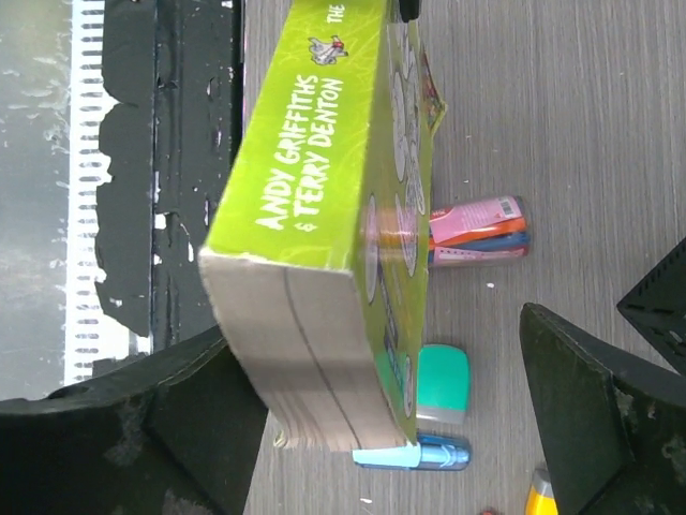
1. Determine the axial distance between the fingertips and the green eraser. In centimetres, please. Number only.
6.0
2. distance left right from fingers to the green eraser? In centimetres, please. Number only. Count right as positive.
+2.6
